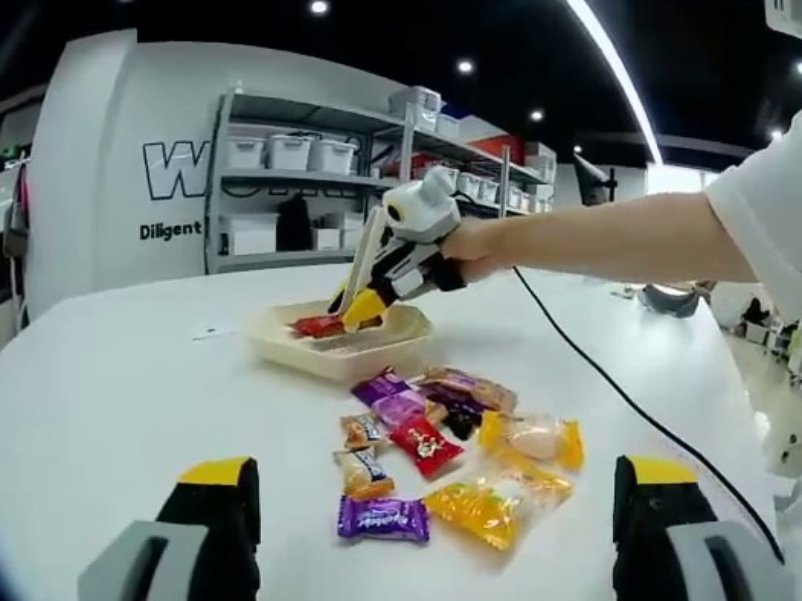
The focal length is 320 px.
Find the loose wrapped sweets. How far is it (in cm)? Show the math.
Location: (445, 450)
Edges: (410, 457), (439, 431)
Span in pixels = √((439 − 410)² + (457 − 431)²) = 39 px
Actual span ≈ 2.4 cm
Depth = focal length × actual span / span in pixels = 320 × 2.4 / 39 = 19.7 cm
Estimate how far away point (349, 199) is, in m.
2.772
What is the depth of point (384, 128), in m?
2.425
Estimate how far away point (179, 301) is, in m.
0.497
